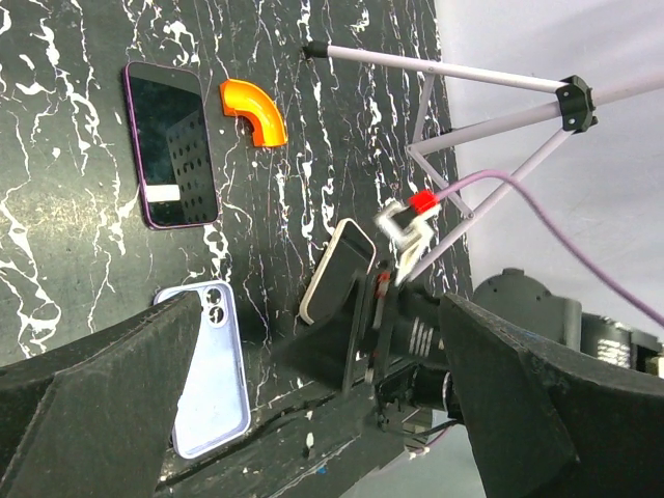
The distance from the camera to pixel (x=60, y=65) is 31 centimetres.
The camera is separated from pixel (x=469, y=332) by 12 centimetres.
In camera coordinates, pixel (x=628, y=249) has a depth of 65 centimetres.
